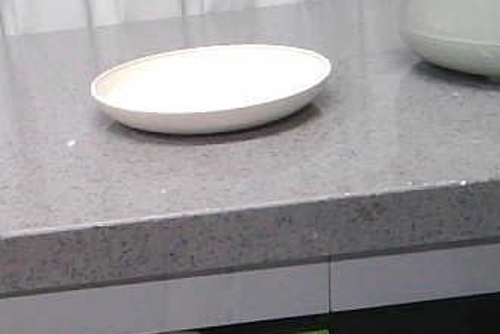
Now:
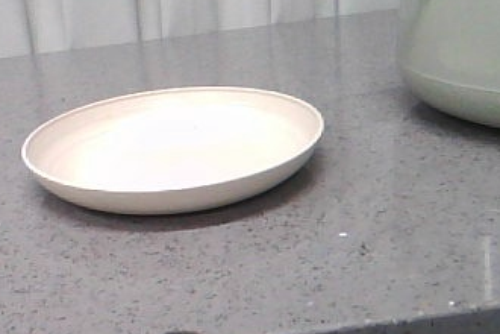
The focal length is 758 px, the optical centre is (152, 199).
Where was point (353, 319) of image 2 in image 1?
[337, 192]
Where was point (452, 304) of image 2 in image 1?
[410, 183]
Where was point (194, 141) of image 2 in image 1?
[228, 87]
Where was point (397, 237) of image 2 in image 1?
[380, 146]
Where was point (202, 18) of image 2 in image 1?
out of view
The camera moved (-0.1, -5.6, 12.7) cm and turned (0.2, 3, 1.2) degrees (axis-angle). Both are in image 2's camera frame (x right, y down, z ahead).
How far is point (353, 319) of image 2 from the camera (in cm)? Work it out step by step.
In image 1: (337, 192)
Lens distortion: small
Corrected for the turn = (337, 192) rotated by (-0.2, -3, -1.2) degrees = (295, 191)
Shift in y = 191 - 319 = -128 px
Pixels from centre = 191 - 199 = -8 px
Depth = (focal length * move down - pixels from centre * move ahead) / shift = (758 * (-5.6) - (-8) * 12.7) / (-128) = (-4244.8 - (-101.6)) / (-128) = -4143.2 / (-128) = 32.4 cm
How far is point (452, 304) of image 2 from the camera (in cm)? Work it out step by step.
In image 1: (410, 183)
Lens distortion: small
Corrected for the turn = (410, 183) rotated by (-0.2, -3, -1.2) degrees = (366, 181)
Shift in y = 181 - 304 = -123 px
Pixels from centre = 181 - 199 = -18 px
Depth = (focal length * move down - pixels from centre * move ahead) / shift = (758 * (-5.6) - (-18) * 12.7) / (-123) = (-4244.8 - (-228.6)) / (-123) = -4016.2 / (-123) = 32.7 cm
